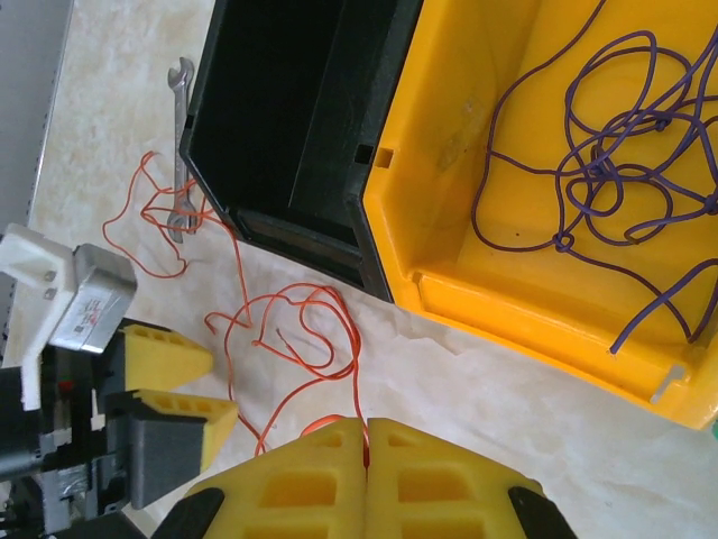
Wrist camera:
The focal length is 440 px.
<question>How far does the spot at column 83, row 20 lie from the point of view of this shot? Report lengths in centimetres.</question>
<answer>47 cm</answer>
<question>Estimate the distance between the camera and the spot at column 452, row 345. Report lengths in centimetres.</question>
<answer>22 cm</answer>
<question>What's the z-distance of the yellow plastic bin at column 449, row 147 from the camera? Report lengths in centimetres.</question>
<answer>18 cm</answer>
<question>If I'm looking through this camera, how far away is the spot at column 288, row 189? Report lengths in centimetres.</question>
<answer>28 cm</answer>
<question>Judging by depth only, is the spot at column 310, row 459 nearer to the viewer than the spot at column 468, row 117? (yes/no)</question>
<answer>Yes</answer>
